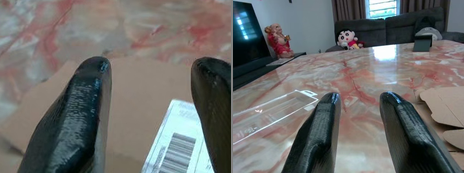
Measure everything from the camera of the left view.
Q1. Length of the straight line joining the white barcode label near [191, 164] and point [222, 43]? Use a full sentence.
A1. In the real scene, the white barcode label near [191, 164] and point [222, 43] are separated by 18.4 centimeters, point to point.

Q2. Tell me the distance from the viewpoint to the white barcode label near [191, 164]. Use a full sentence.
A2. From the viewpoint of this photo, the white barcode label near [191, 164] is 16.4 centimeters away.

Q3. I'm wondering how far point [195, 164] is from point [32, 36]. Use a full sentence.
A3. The direct distance between point [32, 36] and point [195, 164] works out to 26.6 centimeters.

Q4. How far is point [137, 69] away from point [193, 76]? Tell me briefly.
A4. Straight-line distance, point [137, 69] to point [193, 76]: 15.9 centimeters.

Q5. Depth estimate for point [195, 164], please. Use a full sentence.
A5. Along the camera's viewing axis, point [195, 164] is 16.4 centimeters out.

Q6. Which one is closer up, point [9, 82] or point [32, 36]? Use a full sentence.
A6. Point [9, 82] and point [32, 36] differ in depth, and the closer of them is point [9, 82].

